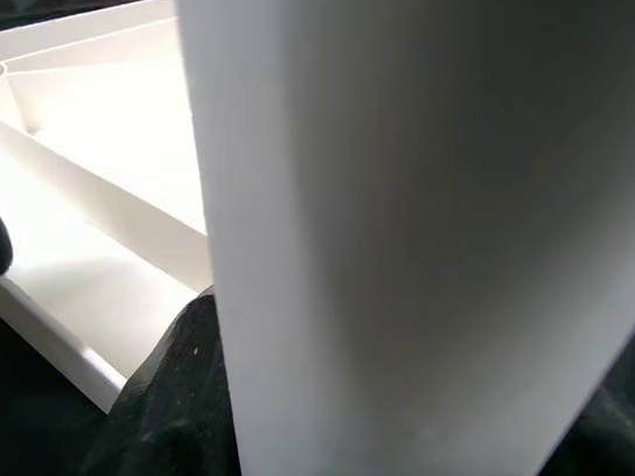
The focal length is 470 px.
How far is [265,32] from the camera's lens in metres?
0.04

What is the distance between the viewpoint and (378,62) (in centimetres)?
4.1

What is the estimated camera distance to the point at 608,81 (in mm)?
43

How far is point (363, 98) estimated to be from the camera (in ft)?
0.14

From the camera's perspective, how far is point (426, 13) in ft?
0.13

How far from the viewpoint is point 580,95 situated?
43 millimetres

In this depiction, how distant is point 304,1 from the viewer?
4.0 centimetres

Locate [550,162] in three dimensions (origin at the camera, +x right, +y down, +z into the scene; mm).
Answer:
(22, -7, 46)

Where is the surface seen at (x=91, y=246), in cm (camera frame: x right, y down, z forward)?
(-8.8, 0.3, 18.2)

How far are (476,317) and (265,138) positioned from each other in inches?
1.21

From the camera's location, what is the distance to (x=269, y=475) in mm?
60

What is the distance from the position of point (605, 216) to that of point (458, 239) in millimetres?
16

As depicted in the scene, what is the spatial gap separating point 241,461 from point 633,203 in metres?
0.06

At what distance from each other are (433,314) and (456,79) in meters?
0.03

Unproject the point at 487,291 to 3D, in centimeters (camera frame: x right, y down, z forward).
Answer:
(1.8, 0.6, 5.2)

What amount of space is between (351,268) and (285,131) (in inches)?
0.64

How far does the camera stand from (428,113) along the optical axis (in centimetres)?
4.3
